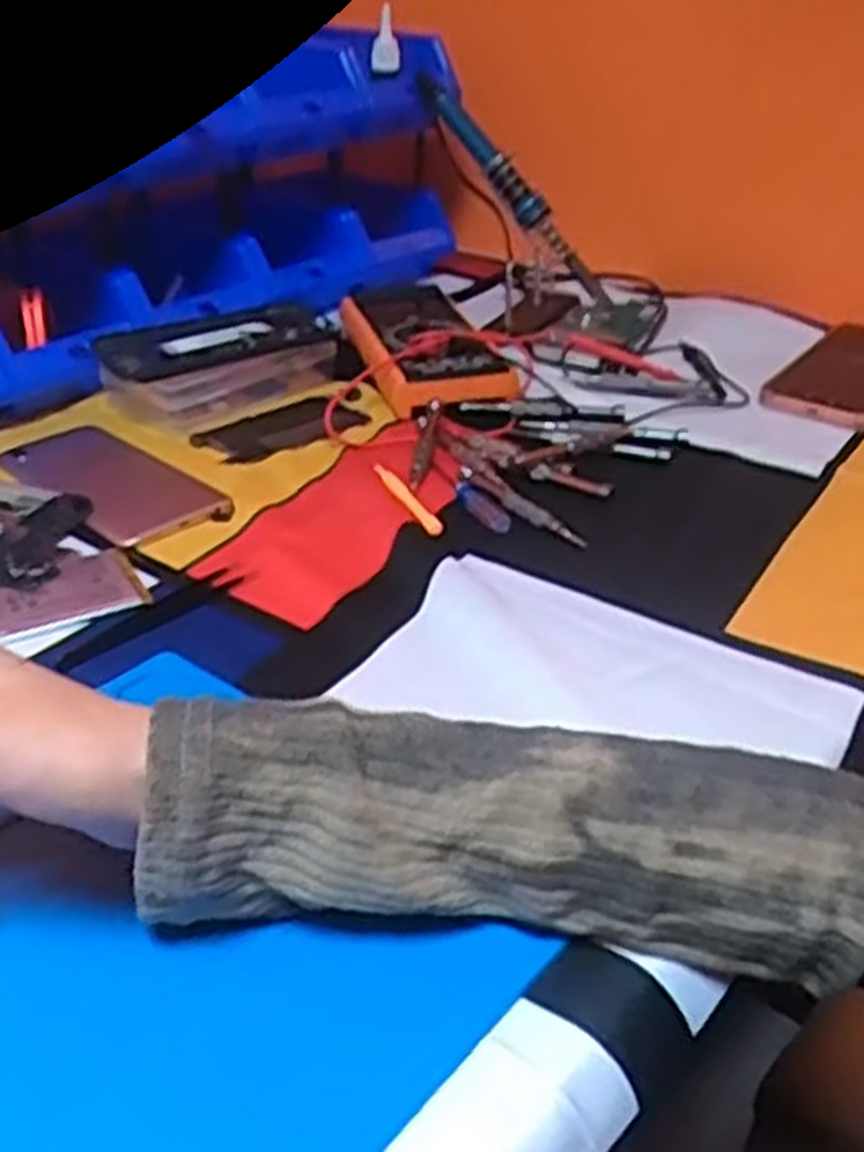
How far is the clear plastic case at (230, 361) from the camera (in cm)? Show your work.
Edge pixels: (104, 388), (337, 347)
Physical span across the view ≈ 16.2 cm
Span in the image = √((337 − 104)² + (388 − 347)²) = 237 px
Focal length ≈ 1120 px
Distance from the camera = focal length × physical span / span in the image = 1120 × 16.2 / 237 = 76.6 cm
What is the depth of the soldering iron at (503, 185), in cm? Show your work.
Edge pixels: (427, 74), (598, 300)
Physical span across the view ≈ 21.4 cm
Span in the image = √((598 − 427)² + (300 − 74)²) = 283 px
Distance from the camera = focal length × physical span / span in the image = 1120 × 21.4 / 283 = 84.7 cm
